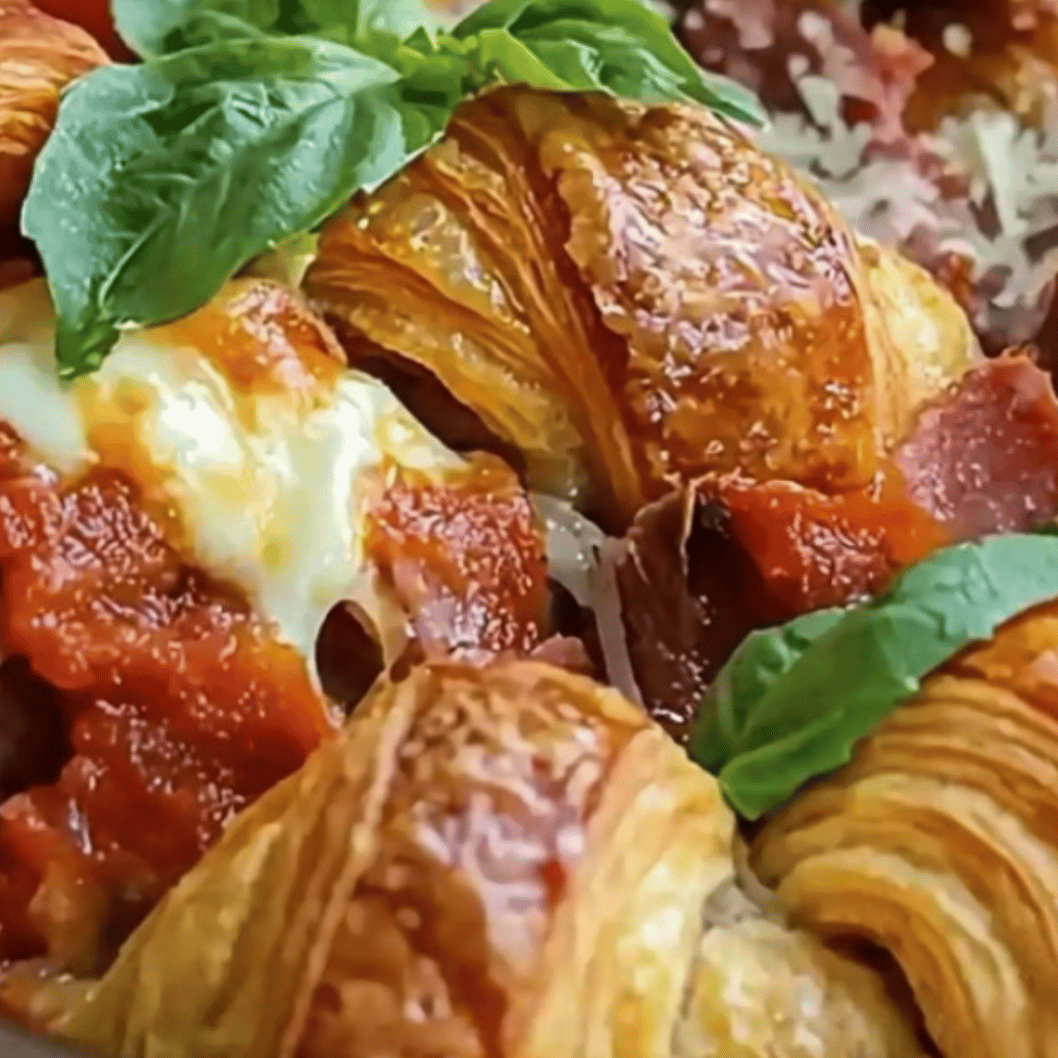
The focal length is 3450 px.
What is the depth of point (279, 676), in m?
0.354
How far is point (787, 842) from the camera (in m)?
0.340
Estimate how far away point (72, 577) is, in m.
0.352
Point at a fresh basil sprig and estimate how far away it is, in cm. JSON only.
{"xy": [873, 657], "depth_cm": 34.2}
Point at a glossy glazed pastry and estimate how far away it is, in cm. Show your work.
Location: (634, 306)
Edges: (324, 232), (956, 373)
Size in pixels = √((956 - 324)² + (373 - 232)²) = 648 px
Actual size ≈ 7.1 cm
Depth = focal length · actual size / size in pixels = 3450 · 7.1 / 648 = 37.8 cm
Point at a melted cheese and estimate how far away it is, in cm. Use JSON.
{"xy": [145, 426], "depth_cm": 35.5}
